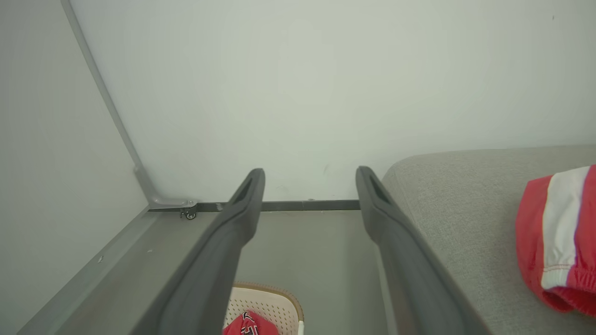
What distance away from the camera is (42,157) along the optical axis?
24.87 inches

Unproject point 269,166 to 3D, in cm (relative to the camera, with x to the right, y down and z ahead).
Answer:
(-10.7, 0.0, 87.4)

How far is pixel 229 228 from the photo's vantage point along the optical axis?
0.08 metres

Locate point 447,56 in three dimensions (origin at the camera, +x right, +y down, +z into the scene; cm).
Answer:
(39.5, -29.2, 60.5)

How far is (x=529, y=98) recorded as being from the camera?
619 mm

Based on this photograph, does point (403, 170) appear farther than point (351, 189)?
No

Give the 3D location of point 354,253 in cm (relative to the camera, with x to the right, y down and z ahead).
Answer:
(18.0, 27.4, 73.8)

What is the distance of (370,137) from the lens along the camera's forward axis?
2.485ft

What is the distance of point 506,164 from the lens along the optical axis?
39.5cm

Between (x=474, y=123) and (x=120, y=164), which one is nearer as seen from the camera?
(x=474, y=123)

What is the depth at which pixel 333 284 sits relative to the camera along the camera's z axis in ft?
2.14

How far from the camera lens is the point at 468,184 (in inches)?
14.50

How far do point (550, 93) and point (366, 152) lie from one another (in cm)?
51.3

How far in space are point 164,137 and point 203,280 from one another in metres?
0.97

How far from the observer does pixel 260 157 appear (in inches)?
34.03

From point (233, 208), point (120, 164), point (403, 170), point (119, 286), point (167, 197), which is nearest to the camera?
point (233, 208)

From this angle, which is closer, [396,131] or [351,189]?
[396,131]

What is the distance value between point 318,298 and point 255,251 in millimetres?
275

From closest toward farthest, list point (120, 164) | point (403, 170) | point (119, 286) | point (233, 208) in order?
point (233, 208) → point (403, 170) → point (119, 286) → point (120, 164)

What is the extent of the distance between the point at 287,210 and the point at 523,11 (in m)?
0.91

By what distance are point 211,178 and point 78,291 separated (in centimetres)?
54.5

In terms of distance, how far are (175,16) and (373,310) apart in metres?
0.97

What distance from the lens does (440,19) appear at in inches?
22.35
